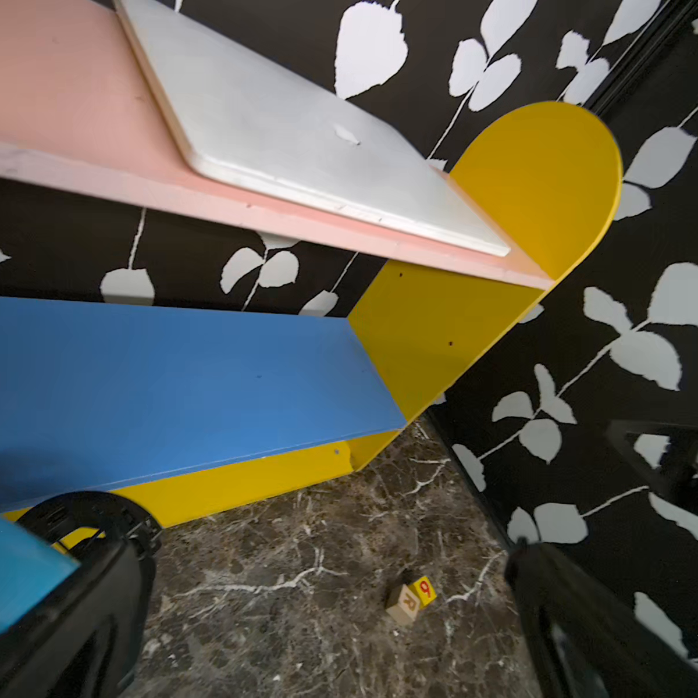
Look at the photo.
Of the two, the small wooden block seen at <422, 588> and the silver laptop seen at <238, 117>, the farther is the small wooden block.
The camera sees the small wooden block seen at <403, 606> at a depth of 0.518 metres.
